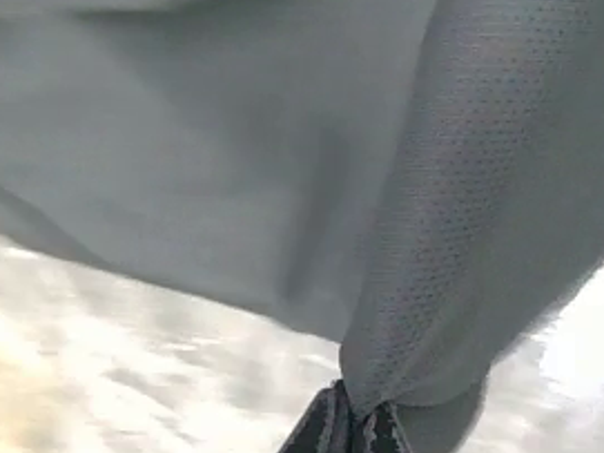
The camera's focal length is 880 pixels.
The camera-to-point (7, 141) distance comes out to 246 millimetres.
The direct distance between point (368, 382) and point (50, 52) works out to 139 millimetres.
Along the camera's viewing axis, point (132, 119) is 237 millimetres out.
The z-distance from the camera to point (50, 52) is 236 millimetres.
